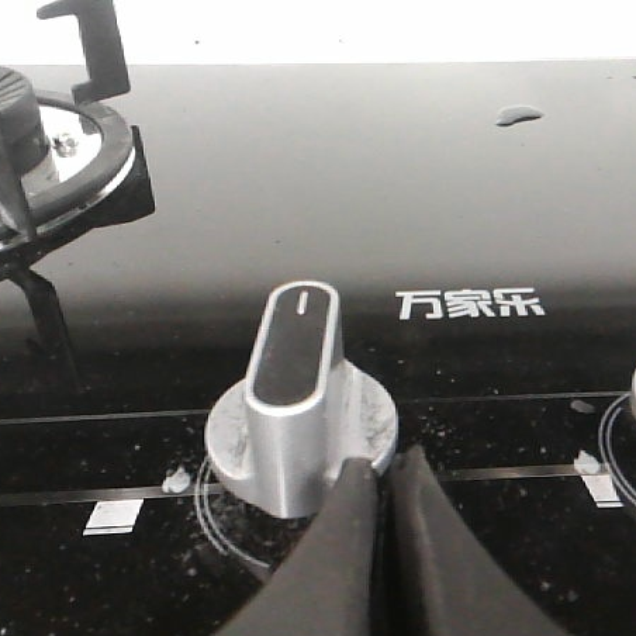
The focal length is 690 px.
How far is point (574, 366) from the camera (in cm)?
20.6
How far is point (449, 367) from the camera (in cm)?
20.5
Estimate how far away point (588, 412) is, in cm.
19.0
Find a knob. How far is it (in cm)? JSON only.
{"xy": [304, 411], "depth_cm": 12.9}
